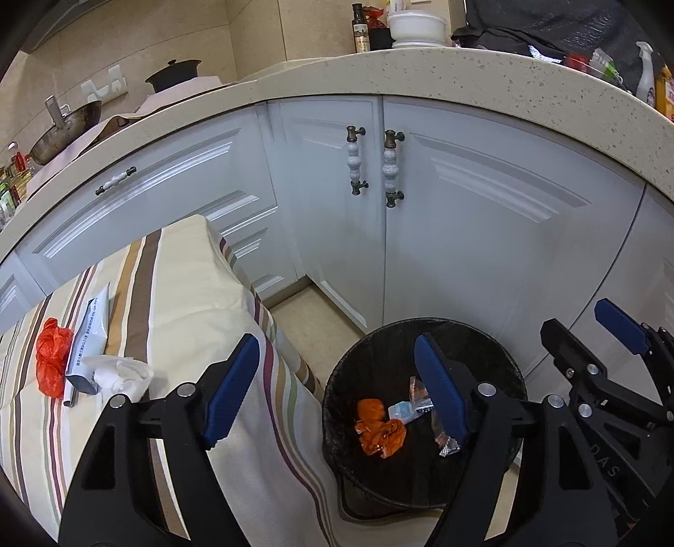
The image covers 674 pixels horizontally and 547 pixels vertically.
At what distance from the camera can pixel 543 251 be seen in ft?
0.720

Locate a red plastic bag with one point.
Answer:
[51,358]

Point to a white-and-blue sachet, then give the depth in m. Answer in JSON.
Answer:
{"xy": [407, 410], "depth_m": 0.348}

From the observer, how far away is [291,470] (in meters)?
0.144

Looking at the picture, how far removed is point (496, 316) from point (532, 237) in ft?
0.454

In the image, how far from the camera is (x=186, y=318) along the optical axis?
0.184m

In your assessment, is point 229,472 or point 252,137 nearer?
point 229,472

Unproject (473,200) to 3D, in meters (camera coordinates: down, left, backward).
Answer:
(-0.086, -0.162, -0.273)

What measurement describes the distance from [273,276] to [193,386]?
82.3 cm

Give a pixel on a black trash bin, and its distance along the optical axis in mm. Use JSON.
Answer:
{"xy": [337, 404], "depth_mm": 303}

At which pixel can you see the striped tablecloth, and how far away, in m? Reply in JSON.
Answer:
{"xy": [190, 295], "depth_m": 0.206}

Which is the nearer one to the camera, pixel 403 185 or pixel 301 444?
pixel 301 444

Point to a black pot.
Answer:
(173,74)

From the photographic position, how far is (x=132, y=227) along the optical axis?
1.583ft

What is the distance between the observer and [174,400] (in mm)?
64

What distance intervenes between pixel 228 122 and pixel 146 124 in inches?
8.12

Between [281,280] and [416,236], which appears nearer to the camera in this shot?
[416,236]

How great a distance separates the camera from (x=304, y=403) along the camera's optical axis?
0.240m

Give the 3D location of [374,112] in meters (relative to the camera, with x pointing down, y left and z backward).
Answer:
(-0.226, -0.051, -0.315)

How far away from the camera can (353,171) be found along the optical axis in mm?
385

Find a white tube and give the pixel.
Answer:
[91, 337]

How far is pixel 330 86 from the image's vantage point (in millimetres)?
324

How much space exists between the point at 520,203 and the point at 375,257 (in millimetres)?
318
